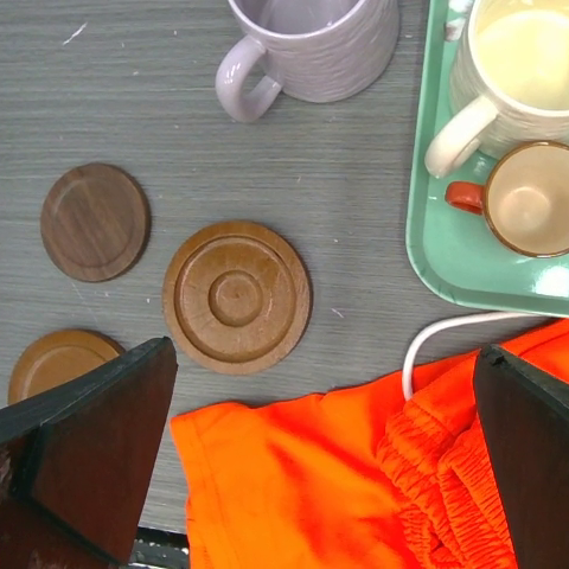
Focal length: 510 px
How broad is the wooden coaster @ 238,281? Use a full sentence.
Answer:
The true width of the wooden coaster @ 238,281 is 10.8 cm.
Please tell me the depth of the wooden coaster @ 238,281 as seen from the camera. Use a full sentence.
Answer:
Judging by eye, the wooden coaster @ 238,281 is 36.7 cm from the camera.
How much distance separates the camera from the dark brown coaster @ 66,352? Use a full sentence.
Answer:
Seen from the camera, the dark brown coaster @ 66,352 lies at a depth of 38.7 cm.
